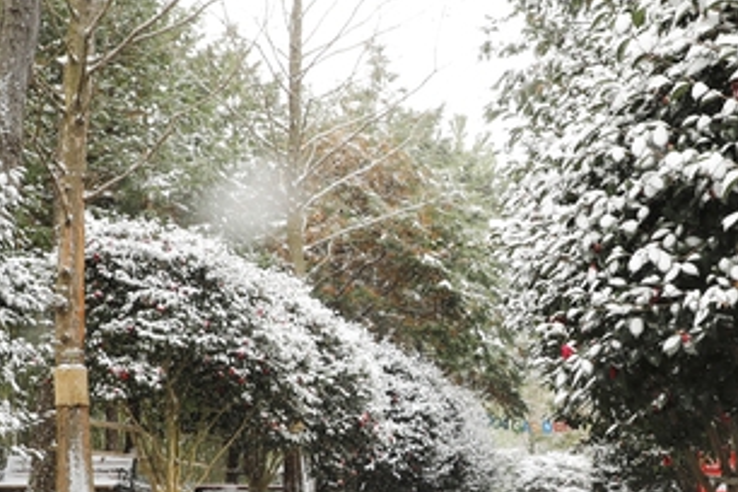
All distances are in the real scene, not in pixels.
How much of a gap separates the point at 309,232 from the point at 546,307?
56.5ft

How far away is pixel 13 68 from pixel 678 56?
7075mm

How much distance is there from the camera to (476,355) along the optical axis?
2624 centimetres

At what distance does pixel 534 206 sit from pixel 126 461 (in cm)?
1052

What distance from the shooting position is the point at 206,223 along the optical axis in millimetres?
22961

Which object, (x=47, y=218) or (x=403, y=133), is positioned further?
(x=403, y=133)

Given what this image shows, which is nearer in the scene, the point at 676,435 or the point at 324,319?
the point at 676,435

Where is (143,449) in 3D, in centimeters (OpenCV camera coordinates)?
(-290, 264, 1394)

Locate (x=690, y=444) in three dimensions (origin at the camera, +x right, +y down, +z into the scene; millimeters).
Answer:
(3136, 1943, 9953)

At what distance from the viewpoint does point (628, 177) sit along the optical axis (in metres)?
5.38

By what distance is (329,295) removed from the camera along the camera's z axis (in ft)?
82.4

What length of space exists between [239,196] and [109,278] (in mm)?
11073

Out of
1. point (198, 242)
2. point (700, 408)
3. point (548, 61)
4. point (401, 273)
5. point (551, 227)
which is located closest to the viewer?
point (700, 408)

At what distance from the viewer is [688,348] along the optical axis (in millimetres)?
4811

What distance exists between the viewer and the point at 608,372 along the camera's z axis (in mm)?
5849

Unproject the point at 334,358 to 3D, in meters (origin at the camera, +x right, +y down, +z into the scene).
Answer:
(-0.54, 1.80, 16.91)

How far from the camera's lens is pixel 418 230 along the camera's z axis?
24.0m

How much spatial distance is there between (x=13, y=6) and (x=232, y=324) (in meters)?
4.97

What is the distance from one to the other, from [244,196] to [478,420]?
8336 millimetres

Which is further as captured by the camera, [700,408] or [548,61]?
[548,61]

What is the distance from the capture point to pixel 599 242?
5401mm

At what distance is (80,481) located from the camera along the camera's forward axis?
11.2 m

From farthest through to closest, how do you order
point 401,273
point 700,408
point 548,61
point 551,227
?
point 401,273, point 548,61, point 551,227, point 700,408
